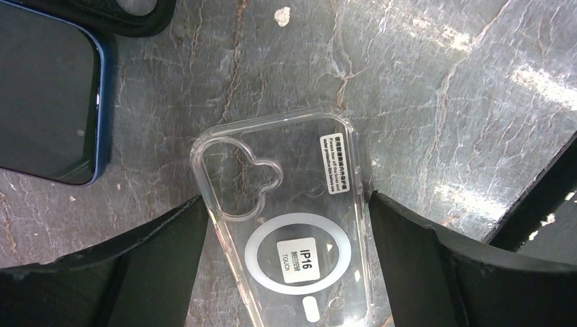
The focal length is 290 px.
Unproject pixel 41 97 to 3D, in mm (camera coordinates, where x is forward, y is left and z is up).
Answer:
(120, 104, 27)

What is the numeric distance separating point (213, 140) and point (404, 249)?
0.094m

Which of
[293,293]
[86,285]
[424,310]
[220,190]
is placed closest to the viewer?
[86,285]

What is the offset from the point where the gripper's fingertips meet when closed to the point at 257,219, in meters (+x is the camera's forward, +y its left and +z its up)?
(0.006, 0.017, -0.010)

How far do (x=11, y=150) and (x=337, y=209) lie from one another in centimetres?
15.2

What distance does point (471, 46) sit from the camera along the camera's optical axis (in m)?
0.123

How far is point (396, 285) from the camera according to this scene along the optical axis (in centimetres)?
11.3

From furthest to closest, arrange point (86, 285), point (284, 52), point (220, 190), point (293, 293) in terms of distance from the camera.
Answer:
1. point (293, 293)
2. point (220, 190)
3. point (284, 52)
4. point (86, 285)

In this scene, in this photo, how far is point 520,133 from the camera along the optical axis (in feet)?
0.464

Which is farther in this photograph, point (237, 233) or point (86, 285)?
point (237, 233)

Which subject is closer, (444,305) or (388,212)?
(444,305)

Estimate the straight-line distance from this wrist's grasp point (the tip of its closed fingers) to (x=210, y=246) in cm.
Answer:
5.4

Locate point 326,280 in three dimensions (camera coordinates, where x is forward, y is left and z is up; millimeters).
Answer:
(175, -20, -69)

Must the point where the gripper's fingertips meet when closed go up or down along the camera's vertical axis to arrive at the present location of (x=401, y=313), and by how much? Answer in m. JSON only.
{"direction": "down", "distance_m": 0.037}

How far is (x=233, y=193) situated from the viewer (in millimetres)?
149

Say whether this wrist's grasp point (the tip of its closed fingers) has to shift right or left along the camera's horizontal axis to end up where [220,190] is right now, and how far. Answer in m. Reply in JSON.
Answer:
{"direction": "left", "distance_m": 0.035}

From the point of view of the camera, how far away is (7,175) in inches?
5.61

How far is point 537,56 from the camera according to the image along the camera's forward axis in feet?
0.413

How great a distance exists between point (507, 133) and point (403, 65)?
6.5 cm

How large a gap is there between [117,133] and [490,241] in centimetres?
20.9

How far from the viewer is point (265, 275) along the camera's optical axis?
171 mm

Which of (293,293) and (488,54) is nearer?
(488,54)

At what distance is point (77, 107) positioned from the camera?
0.122 m

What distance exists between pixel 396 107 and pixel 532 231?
0.115m

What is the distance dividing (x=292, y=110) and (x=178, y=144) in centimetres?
5.6

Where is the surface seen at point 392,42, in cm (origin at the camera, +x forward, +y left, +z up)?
(12.2, -4.2, 5.1)

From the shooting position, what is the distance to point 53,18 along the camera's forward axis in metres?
0.107
